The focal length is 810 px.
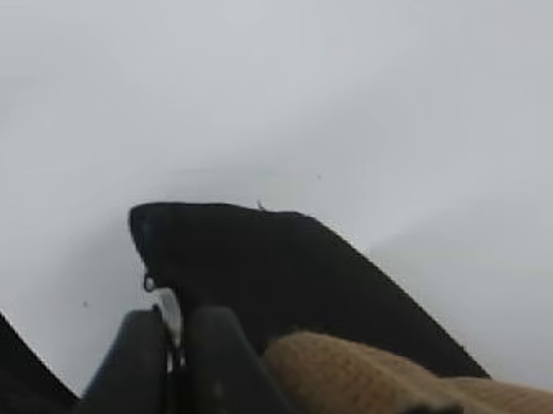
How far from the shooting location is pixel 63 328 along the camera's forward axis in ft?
1.23

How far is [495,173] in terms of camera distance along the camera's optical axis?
1.261 feet

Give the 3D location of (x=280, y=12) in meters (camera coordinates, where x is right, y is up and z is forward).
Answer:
(0.002, 0.104, 0.436)

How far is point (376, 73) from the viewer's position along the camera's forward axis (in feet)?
1.36

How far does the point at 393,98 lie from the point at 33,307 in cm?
20.2

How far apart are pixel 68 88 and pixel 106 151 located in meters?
0.05

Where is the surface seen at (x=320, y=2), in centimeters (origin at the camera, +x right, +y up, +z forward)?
(2.3, 10.8, 43.6)

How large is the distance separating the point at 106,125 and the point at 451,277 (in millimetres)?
188

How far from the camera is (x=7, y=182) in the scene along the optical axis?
0.41 metres

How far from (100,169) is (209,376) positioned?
326 millimetres

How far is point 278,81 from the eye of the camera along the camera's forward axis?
418mm

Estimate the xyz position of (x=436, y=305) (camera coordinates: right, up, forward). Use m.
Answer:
(0.068, -0.042, 0.360)

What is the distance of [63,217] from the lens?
40.0 centimetres

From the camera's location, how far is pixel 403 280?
0.37 m

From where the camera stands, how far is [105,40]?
1.451ft

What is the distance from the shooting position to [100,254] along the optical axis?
0.39 metres

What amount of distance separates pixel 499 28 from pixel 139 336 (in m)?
0.35

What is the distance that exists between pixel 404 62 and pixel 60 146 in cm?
18.1
